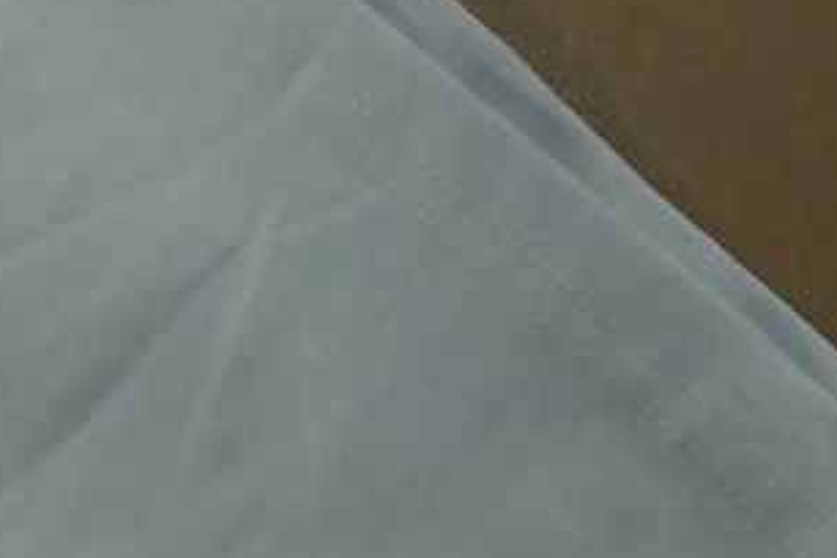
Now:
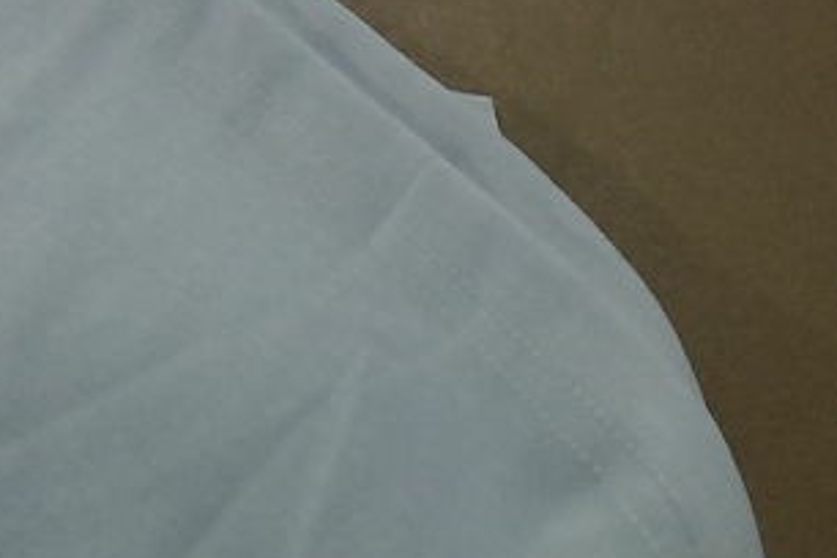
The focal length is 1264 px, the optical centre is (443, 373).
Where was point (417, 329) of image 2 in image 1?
[334, 180]
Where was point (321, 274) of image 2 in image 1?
[239, 126]
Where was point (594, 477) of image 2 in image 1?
[510, 326]
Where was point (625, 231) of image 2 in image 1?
[553, 79]
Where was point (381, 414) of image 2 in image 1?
[295, 266]
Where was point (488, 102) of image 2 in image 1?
out of view
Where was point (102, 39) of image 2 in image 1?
out of view
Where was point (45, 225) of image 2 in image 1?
out of view
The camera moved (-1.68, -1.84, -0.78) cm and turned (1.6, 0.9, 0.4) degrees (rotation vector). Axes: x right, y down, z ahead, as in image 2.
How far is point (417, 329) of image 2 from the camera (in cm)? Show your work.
In image 1: (334, 180)
Lens distortion: small
Corrected for the turn = (334, 180) rotated by (-1.6, -0.9, -0.4) degrees = (313, 217)
Shift in y = 217 − 329 = -112 px
Pixels from centre = 217 − 373 = -156 px
Depth = (focal length × move down − pixels from centre × move ahead) / shift = (1264 × (-1.84) − (-156) × (-0.78)) / (-112) = (-2325.76 − 121.68) / (-112) = -2447.44 / (-112) = 21.9 cm
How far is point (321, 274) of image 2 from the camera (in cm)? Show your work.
In image 1: (239, 126)
Lens distortion: small
Corrected for the turn = (239, 126) rotated by (-1.6, -0.9, -0.4) degrees = (218, 163)
Shift in y = 163 − 274 = -111 px
Pixels from centre = 163 − 373 = -210 px
Depth = (focal length × move down − pixels from centre × move ahead) / shift = (1264 × (-1.84) − (-210) × (-0.78)) / (-111) = (-2325.76 − 163.8) / (-111) = -2489.56 / (-111) = 22.4 cm
